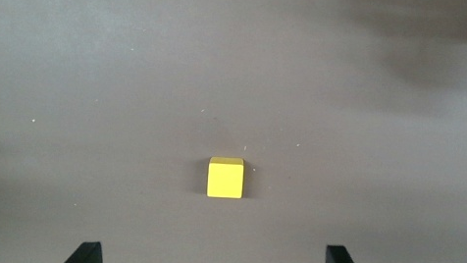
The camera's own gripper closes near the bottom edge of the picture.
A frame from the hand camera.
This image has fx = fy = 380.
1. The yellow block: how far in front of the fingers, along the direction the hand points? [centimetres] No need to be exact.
37
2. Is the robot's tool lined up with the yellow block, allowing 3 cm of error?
no
